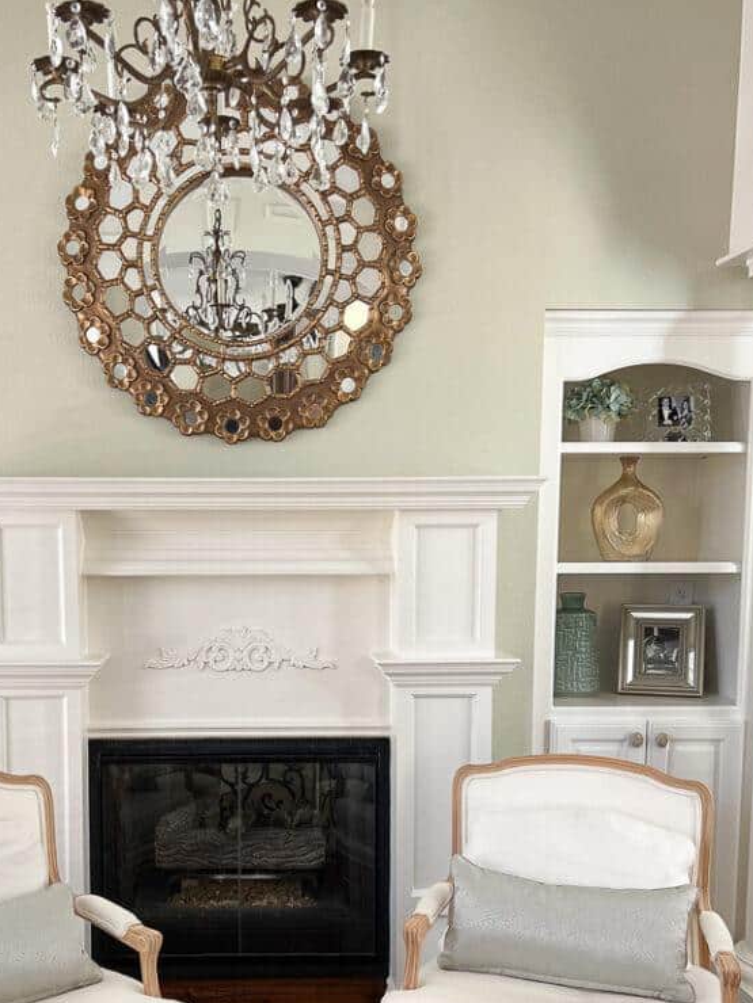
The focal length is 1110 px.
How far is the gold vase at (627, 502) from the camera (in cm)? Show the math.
Edges: (628, 455), (628, 562)
True size ≈ 34.5 cm
Size in pixels = 562 - 455 = 107 px
Depth = focal length · true size / size in pixels = 1110 · 34.5 / 107 = 357.9 cm
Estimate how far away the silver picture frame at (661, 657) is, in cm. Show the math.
Edges: (661, 606), (661, 696)
True size ≈ 29.6 cm
Size in pixels = 696 - 606 = 90 px
Depth = focal length · true size / size in pixels = 1110 · 29.6 / 90 = 365.1 cm
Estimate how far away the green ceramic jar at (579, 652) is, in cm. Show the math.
Edges: (576, 592), (576, 697)
True size ≈ 34.9 cm
Size in pixels = 697 - 592 = 105 px
Depth = focal length · true size / size in pixels = 1110 · 34.9 / 105 = 368.9 cm
